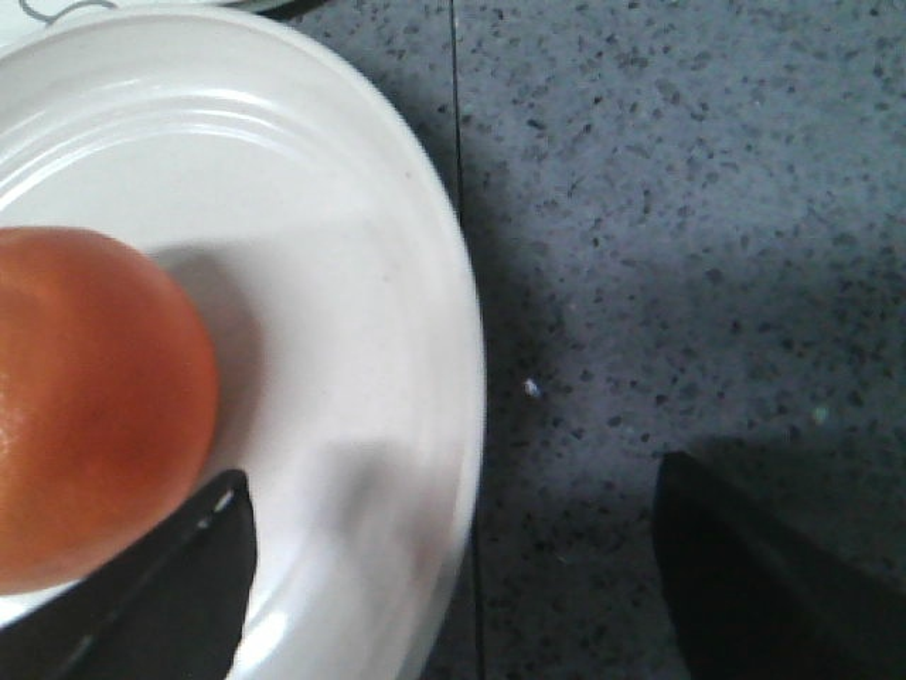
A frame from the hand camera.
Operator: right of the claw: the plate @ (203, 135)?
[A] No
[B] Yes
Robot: [A]
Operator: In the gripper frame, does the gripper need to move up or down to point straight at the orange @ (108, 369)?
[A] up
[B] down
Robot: [A]
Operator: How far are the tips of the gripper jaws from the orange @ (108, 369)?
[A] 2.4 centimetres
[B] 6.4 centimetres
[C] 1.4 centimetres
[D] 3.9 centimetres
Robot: [B]
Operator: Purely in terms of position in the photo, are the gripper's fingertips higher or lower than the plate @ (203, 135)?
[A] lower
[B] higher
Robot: [A]
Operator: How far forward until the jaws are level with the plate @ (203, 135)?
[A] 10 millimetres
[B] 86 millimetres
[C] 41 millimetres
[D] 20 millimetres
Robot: [B]
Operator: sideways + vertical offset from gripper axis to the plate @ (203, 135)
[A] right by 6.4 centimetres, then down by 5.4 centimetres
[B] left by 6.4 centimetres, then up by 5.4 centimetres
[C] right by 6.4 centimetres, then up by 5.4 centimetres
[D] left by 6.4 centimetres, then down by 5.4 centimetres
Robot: [B]
